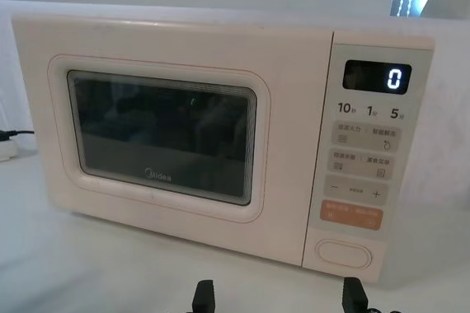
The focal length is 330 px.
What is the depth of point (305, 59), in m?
0.277
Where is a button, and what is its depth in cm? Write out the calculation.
Pixel: (344, 253)
Edges: (316, 248), (371, 259)
Apparent span = √((371 − 316)² + (259 − 248)²) = 56 px
Physical span ≈ 5.5 cm
Distance = focal length × physical span ÷ apparent span = 330 × 5.5 ÷ 56 = 32.4 cm
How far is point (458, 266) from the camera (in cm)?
39.8
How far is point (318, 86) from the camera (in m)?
0.282
